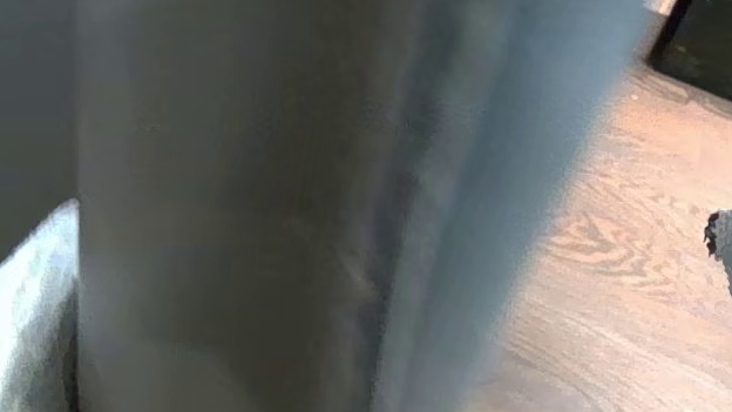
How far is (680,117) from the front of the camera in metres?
1.447

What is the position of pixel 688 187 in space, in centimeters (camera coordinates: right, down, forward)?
(54.7, -3.0, 130.2)

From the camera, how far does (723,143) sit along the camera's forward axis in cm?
138.5

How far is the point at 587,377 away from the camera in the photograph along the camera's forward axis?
3.269ft

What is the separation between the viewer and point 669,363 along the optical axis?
104.3 cm

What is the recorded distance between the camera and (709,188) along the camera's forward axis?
4.254 ft

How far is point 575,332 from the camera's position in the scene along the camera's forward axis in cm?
105.1

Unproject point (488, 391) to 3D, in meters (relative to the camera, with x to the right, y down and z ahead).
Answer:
(0.153, 0.234, 0.943)

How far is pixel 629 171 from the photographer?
4.370ft

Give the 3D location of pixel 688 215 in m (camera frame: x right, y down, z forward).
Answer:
(0.530, 0.017, 1.259)

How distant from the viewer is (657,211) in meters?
1.267

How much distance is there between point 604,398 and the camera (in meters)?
0.975
